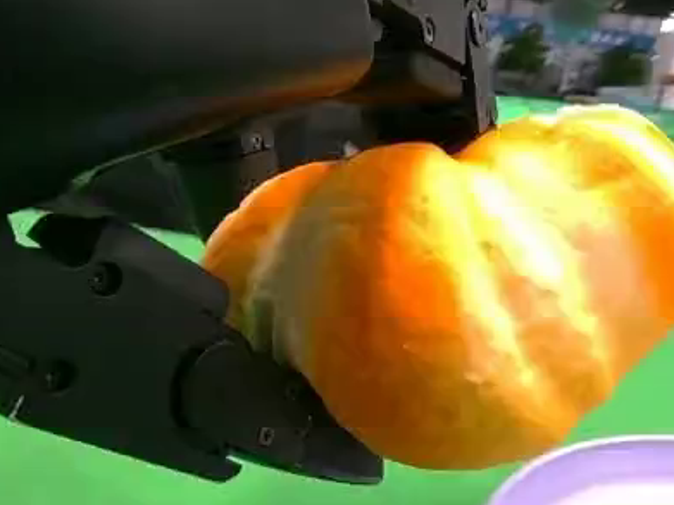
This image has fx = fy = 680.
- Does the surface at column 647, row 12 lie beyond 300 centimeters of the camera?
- Yes.
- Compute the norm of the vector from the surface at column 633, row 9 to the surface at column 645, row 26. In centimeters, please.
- 16.5 centimeters.
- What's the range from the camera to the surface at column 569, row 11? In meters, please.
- 1.538 meters.
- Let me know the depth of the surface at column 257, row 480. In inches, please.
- 9.9 inches.
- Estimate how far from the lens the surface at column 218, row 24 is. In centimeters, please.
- 7.0 centimeters.
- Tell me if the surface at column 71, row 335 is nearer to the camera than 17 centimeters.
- Yes.
